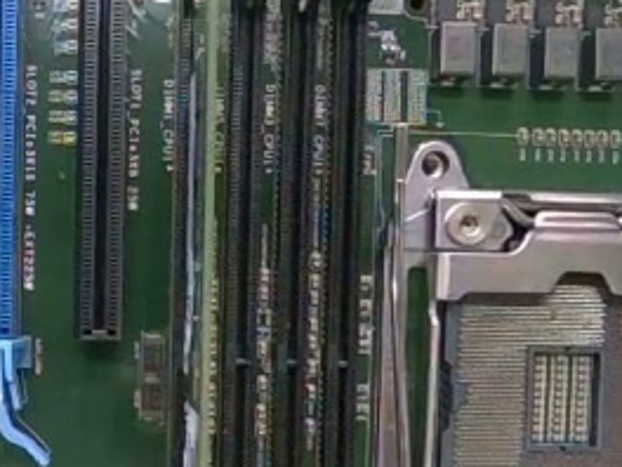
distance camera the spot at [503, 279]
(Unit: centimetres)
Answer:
19.3 centimetres
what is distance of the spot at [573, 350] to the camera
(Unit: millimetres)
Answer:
199 millimetres
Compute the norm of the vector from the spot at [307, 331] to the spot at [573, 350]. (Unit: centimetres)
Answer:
5.5 centimetres
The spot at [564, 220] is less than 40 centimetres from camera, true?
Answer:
yes
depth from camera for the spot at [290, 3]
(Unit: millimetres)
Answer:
192 millimetres
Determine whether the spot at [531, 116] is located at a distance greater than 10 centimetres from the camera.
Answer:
yes
